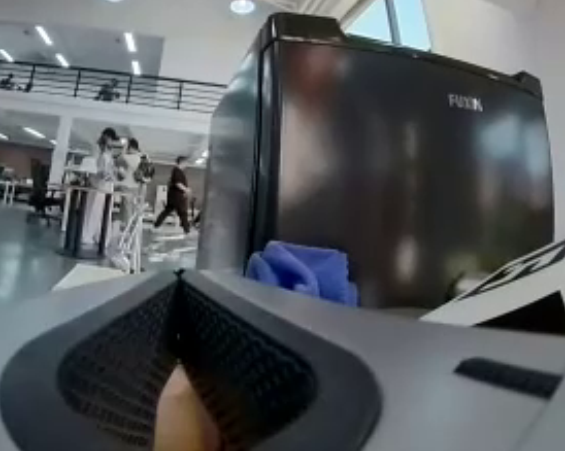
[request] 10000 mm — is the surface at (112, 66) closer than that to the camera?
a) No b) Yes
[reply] b)
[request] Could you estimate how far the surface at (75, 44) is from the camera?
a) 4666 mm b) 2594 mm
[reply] a)
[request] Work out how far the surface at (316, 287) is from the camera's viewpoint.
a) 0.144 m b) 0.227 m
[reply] b)
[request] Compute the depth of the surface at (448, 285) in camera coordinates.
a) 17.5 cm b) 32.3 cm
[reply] b)
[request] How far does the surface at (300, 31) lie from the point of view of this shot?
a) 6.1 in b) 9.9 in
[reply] b)
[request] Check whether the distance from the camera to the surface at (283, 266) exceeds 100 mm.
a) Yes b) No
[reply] a)
